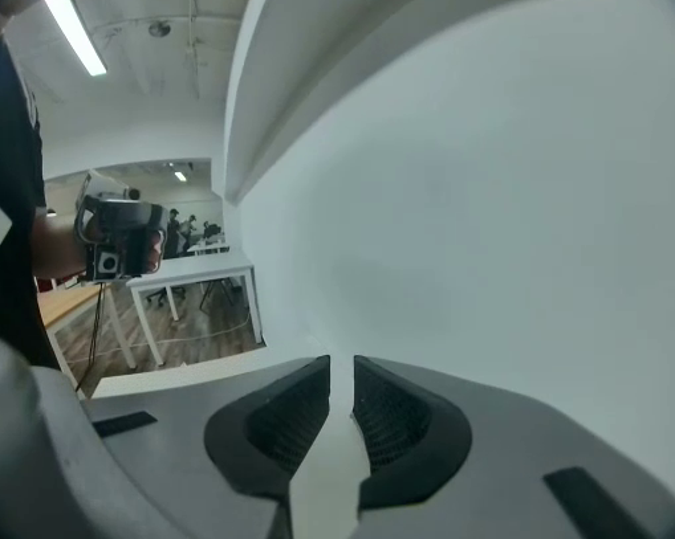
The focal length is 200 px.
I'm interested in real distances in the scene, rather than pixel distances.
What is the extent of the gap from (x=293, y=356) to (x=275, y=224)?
564 mm

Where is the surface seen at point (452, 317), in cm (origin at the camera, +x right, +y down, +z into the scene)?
(13.4, 5.6, 21.1)

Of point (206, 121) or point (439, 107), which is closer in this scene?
point (439, 107)

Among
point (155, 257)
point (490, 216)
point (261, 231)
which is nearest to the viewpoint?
point (490, 216)

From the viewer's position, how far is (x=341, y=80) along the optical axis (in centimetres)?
31.5

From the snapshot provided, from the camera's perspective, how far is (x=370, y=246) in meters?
0.33

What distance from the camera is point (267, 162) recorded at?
2.846 ft

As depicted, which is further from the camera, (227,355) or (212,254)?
(212,254)

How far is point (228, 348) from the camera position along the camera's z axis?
5.701 ft

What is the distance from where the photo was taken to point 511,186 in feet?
0.45

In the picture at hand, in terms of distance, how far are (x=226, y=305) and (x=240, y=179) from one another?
6.272 ft

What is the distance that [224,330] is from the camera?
2.06 metres

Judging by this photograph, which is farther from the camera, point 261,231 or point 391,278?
point 261,231

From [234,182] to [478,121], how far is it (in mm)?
2072

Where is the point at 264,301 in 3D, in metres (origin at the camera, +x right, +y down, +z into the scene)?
(-0.547, 0.241, 1.444)

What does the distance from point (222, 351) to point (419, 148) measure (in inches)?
83.68

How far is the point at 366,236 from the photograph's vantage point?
0.33 m

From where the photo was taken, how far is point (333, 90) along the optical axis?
34.2cm

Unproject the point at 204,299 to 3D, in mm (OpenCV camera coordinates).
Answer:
(-2151, 508, 2892)

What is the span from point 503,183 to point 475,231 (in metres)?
0.05

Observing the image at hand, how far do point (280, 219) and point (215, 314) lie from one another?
233.0 cm

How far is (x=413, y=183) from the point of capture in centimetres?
23.4

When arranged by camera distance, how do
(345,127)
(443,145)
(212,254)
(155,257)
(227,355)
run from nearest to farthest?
1. (443,145)
2. (155,257)
3. (345,127)
4. (227,355)
5. (212,254)
